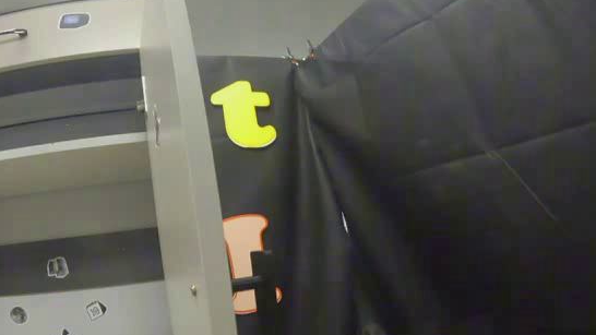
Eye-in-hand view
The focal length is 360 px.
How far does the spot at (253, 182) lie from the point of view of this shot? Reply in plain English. 106 cm from the camera.
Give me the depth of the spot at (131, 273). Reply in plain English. Close to 60 cm.
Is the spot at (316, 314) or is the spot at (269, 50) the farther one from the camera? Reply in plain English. The spot at (269, 50).
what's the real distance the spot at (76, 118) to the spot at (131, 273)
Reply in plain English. Around 39 cm, point to point.
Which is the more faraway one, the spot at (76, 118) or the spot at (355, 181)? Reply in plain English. The spot at (355, 181), I'd say.
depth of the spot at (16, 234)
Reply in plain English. That's 52 cm.
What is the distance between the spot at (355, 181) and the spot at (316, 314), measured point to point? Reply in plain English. Somewhere around 46 cm.
